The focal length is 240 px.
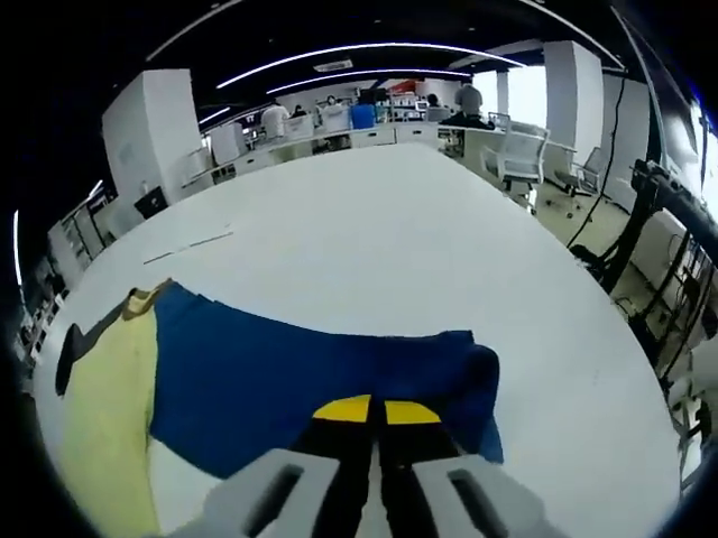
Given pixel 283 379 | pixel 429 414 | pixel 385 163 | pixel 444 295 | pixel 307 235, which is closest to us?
pixel 429 414

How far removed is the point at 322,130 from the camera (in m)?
1.912

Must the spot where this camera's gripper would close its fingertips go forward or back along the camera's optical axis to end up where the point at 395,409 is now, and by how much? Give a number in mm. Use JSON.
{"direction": "back", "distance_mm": 33}

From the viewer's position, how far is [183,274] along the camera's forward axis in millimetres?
270

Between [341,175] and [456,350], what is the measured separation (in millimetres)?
484

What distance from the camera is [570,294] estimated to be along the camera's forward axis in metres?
0.160

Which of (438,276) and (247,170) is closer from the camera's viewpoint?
(438,276)

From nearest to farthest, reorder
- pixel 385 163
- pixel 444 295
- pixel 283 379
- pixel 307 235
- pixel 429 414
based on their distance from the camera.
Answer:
pixel 429 414 < pixel 283 379 < pixel 444 295 < pixel 307 235 < pixel 385 163

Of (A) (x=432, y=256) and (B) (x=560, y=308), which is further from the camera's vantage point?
(A) (x=432, y=256)

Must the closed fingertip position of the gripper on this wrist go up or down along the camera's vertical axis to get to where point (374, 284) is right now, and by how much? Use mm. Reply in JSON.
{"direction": "up", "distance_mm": 58}

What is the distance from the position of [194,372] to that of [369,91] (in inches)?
249.09

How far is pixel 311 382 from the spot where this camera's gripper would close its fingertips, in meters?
0.049

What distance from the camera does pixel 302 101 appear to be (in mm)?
4743

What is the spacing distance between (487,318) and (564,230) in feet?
8.009

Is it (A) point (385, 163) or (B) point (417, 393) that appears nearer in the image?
(B) point (417, 393)

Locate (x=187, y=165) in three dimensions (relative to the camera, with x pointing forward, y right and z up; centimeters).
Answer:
(172.8, -201.1, 133.1)

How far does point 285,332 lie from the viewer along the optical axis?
6.75 inches

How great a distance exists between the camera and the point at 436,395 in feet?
0.370

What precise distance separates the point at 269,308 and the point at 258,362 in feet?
0.185

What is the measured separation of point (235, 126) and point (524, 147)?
2.715 metres

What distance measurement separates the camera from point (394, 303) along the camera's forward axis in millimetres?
182

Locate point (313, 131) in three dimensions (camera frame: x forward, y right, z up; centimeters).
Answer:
(183.6, -55.6, 147.2)

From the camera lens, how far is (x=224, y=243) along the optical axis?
314 millimetres

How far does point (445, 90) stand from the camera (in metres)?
3.850

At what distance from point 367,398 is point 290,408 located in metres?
0.052

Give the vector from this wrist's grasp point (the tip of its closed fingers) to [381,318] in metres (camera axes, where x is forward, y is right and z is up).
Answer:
(0.045, -0.004, 0.032)

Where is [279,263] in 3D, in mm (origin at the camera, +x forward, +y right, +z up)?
(245, -101, 25)
